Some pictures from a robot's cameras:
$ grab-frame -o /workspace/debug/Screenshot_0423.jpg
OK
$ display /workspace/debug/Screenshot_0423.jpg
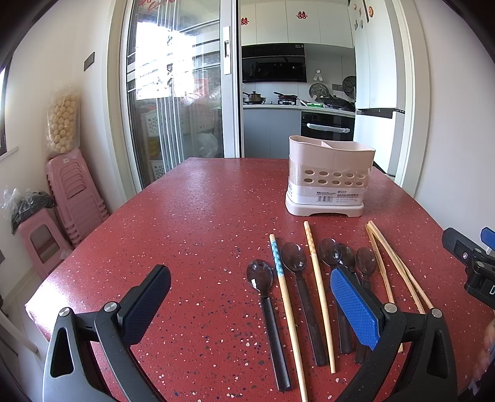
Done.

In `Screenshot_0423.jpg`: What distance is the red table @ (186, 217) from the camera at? It's about 34.6 centimeters away.
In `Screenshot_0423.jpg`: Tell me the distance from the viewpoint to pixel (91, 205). Roughly 101.2 centimeters from the viewpoint.
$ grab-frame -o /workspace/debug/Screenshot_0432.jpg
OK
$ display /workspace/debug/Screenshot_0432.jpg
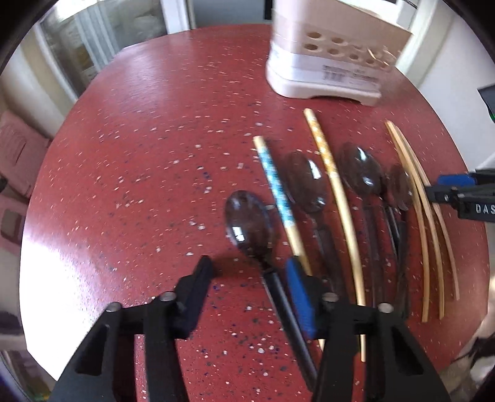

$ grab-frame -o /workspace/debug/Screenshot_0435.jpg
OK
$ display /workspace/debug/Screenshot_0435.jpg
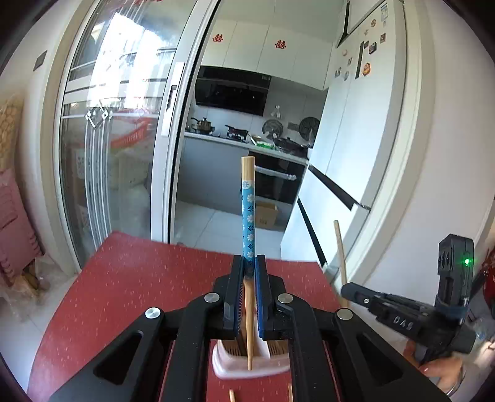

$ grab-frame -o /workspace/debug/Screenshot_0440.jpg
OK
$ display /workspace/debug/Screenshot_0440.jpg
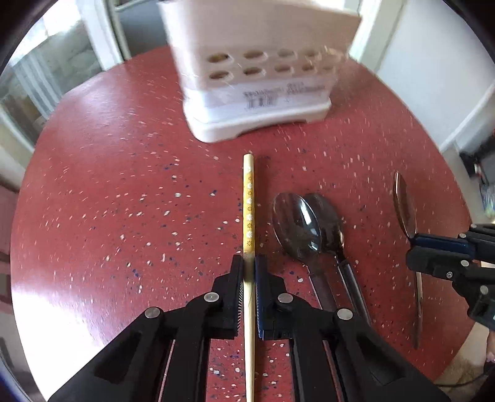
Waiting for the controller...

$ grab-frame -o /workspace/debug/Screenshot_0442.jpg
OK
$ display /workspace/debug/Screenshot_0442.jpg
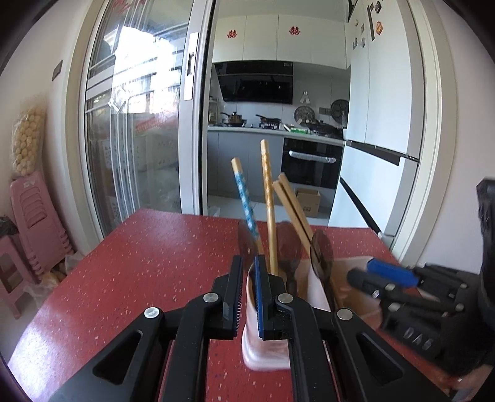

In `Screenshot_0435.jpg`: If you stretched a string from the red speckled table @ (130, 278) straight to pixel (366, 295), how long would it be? Around 50.4 centimeters.
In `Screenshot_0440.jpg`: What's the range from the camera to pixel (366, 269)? Estimated at 13.7 centimeters.
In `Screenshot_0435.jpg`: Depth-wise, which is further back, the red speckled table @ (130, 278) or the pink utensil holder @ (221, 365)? My answer is the red speckled table.
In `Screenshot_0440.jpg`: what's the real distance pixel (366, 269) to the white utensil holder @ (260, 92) My estimate is 16.6 centimeters.
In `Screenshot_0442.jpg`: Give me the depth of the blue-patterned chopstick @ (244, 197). It's about 18.0 centimeters away.
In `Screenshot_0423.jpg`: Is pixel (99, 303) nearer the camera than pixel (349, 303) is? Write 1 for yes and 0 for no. 0
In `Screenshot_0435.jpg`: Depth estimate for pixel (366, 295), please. It's roughly 16.8 centimeters from the lens.
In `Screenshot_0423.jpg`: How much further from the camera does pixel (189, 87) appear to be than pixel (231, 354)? The gap is 52.5 centimeters.
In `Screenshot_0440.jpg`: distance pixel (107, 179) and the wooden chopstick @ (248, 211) 15.6 centimeters or so.
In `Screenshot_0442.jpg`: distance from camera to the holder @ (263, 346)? Around 14.8 centimeters.
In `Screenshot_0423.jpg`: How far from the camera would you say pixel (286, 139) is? The camera is 199.0 centimeters from pixel (286, 139).
